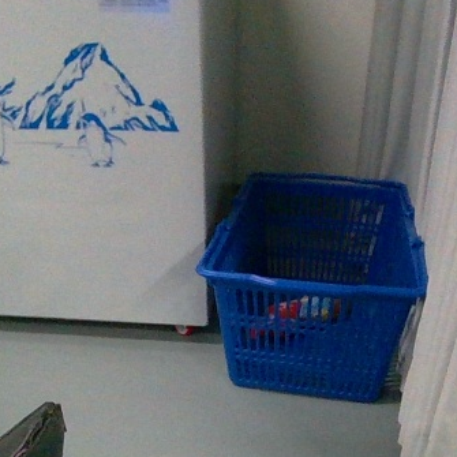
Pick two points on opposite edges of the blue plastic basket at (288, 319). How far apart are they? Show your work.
True size ≈ 29.8 cm
Edge pixels: (199, 273), (422, 296)
Apparent size = √((422 − 199)² + (296 − 273)²) = 224 px
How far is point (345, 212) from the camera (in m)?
1.043
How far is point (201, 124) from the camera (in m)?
0.772
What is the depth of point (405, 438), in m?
0.740
